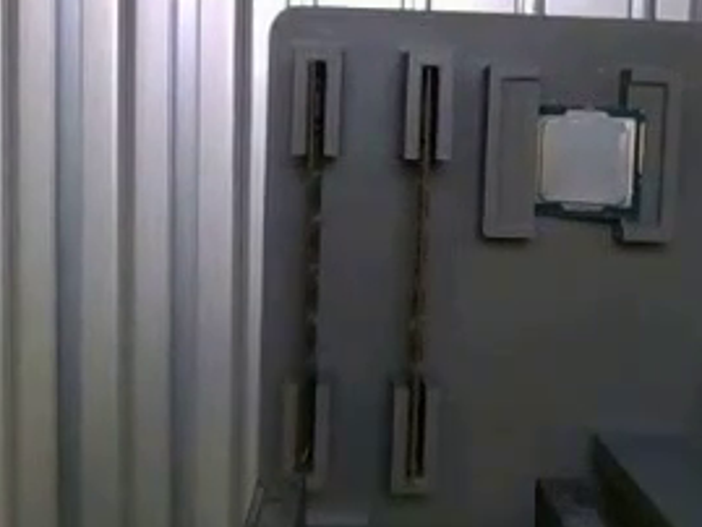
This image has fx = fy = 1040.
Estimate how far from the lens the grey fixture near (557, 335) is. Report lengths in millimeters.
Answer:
359 mm
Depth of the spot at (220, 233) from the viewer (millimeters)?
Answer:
357 mm
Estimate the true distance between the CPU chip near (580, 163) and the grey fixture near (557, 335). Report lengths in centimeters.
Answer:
6.0 cm
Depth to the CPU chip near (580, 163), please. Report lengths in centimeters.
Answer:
34.3 cm
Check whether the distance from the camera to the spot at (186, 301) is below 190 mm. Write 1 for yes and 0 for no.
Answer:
0
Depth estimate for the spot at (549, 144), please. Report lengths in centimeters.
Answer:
34.3 cm
